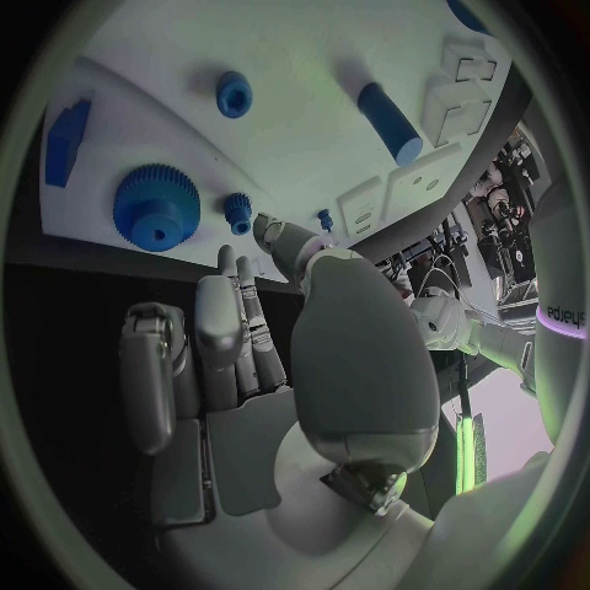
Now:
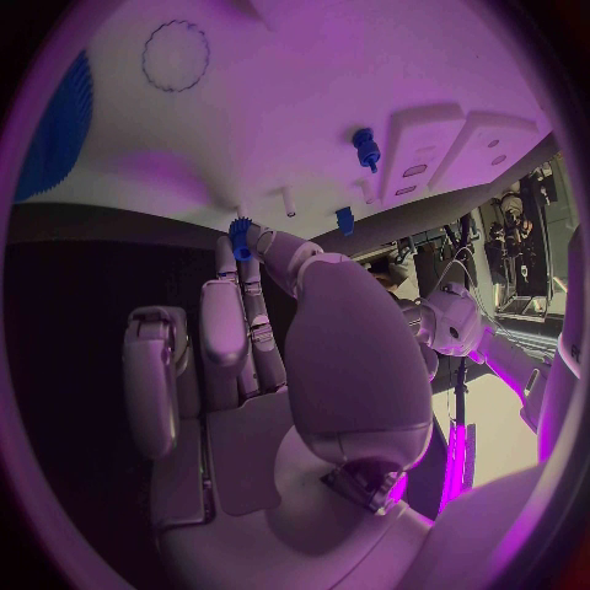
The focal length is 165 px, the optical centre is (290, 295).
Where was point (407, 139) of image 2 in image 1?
[348, 207]
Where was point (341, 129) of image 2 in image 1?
[309, 213]
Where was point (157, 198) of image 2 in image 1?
[213, 256]
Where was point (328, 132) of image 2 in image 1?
[303, 216]
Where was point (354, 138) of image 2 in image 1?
[318, 215]
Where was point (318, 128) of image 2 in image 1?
[298, 216]
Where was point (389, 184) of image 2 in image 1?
[348, 230]
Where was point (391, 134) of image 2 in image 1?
[339, 206]
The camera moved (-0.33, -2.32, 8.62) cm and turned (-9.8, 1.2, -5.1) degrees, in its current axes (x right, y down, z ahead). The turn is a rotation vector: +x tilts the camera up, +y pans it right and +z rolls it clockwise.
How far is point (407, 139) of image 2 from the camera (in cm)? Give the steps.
Same point in image 1: (348, 207)
Lens distortion: too large to triangulate
Depth ≈ 7.1 cm
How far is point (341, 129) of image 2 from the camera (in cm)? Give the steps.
Same point in image 1: (309, 213)
Lens distortion: too large to triangulate
Depth ≈ 7.4 cm
